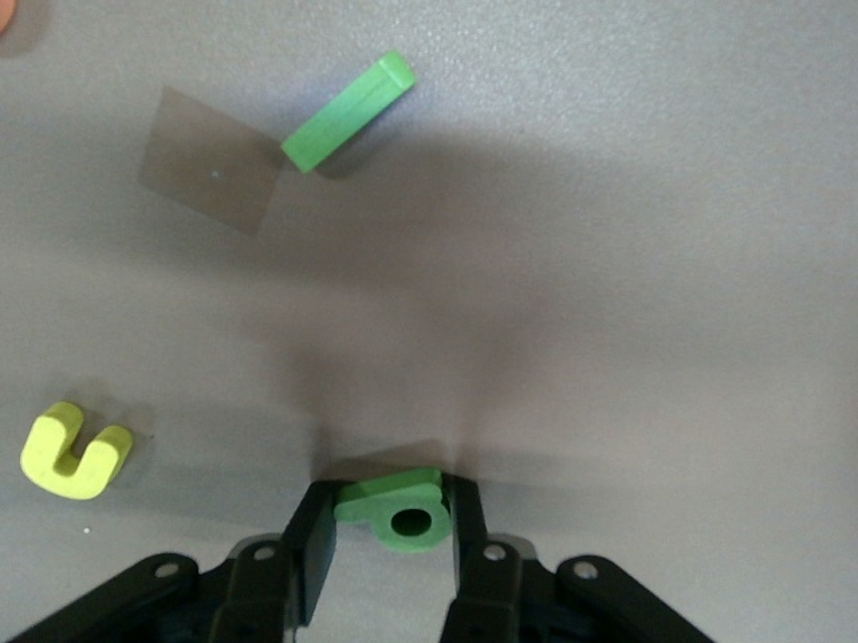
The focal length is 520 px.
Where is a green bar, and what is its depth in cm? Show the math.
Location: (389, 79)
Edge pixels: (292, 161), (406, 63)
Apparent size = sqrt((406 - 292)^2 + (161 - 63)^2) = 150 px
Actual size ≈ 3.2 cm
Depth = focal length * actual size / apparent size = 520 * 3.2 / 150 = 11.1 cm
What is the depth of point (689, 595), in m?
0.173
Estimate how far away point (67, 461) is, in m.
0.147
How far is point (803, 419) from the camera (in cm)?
15.0
